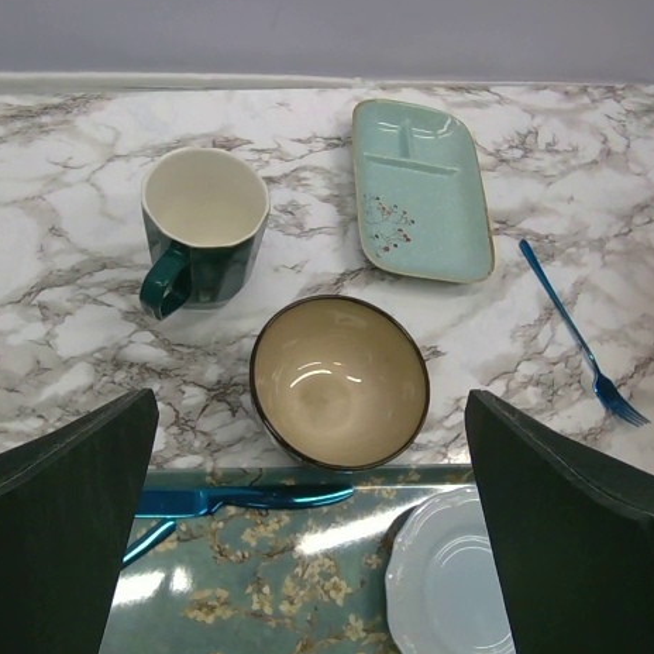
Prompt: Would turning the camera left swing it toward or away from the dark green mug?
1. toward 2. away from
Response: 1.

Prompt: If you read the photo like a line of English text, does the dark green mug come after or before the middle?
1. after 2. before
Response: 2.

